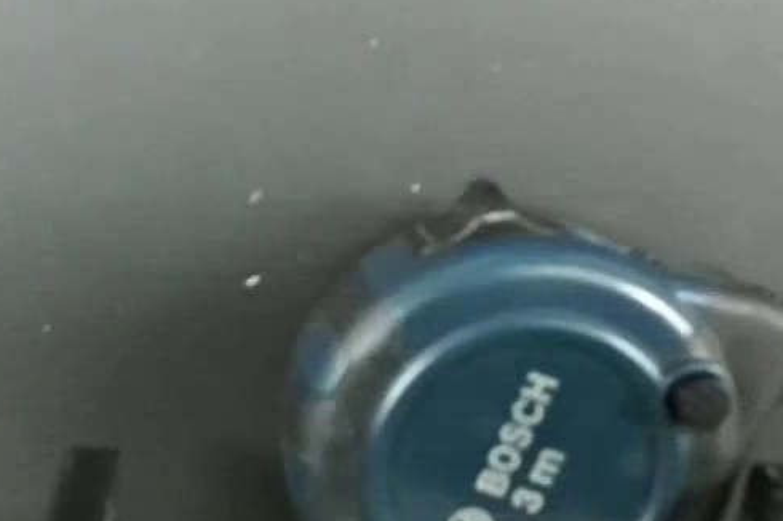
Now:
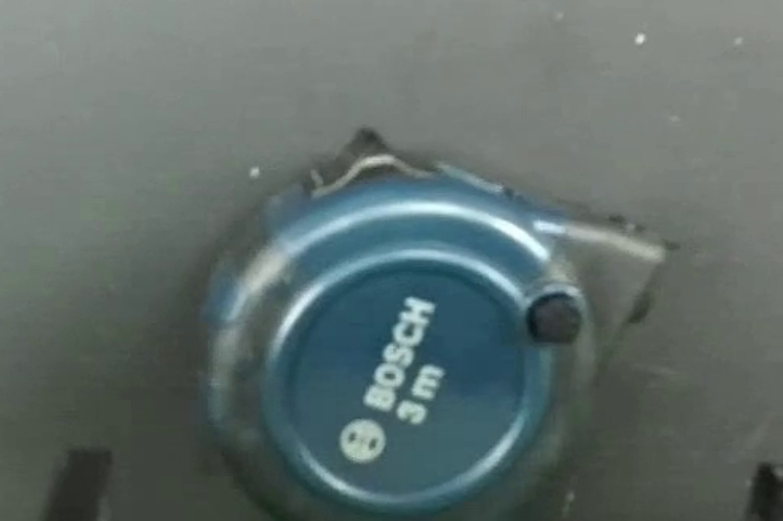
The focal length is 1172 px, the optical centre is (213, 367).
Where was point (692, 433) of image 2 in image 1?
out of view
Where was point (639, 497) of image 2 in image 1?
out of view
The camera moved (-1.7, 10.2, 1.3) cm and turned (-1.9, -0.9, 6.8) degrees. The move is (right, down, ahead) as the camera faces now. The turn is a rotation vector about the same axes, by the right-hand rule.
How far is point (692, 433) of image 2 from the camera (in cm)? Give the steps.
Same point in image 1: out of view, so can't triangulate
Depth ~ 21.1 cm
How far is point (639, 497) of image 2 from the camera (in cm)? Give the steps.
Same point in image 1: out of view, so can't triangulate
Depth ~ 21.5 cm
